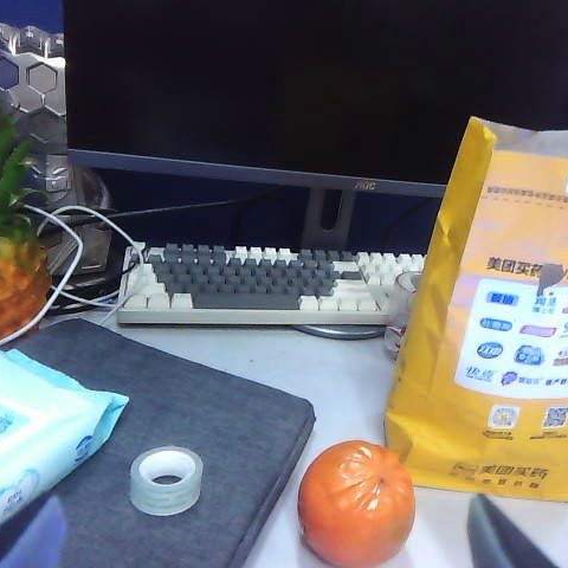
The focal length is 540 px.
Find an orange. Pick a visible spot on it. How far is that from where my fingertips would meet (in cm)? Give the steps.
Where the fingertips would meet: pixel (261, 500), depth: about 9.5 cm
Orange: pixel (355, 502), depth: about 32.8 cm
Forward = object depth - fingertip depth = 32.8 - 9.5 = 23.3 cm
Right of the fingertips: about 3.4 cm
Down from the fingertips: about 9.4 cm
Distance = sqrt(forward^2 + right^2 + down^2) = sqrt(23.3^2 + 3.4^2 + 9.4^2) = 25.4 cm
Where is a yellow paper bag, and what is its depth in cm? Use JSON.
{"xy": [535, 321], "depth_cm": 34.5}
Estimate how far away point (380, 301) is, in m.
0.657
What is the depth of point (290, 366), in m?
0.563
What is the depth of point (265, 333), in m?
0.618
